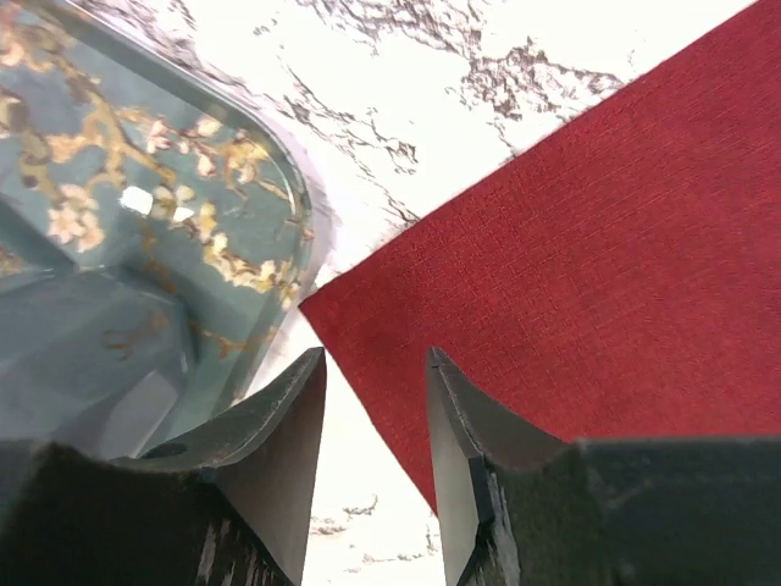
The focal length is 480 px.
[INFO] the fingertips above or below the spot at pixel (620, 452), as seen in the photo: above
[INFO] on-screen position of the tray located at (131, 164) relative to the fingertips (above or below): above
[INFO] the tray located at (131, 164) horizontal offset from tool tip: 9 centimetres to the left
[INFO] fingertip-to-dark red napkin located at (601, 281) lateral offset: 9 centimetres to the right
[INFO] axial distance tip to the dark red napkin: 4 centimetres
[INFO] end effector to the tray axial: 8 centimetres
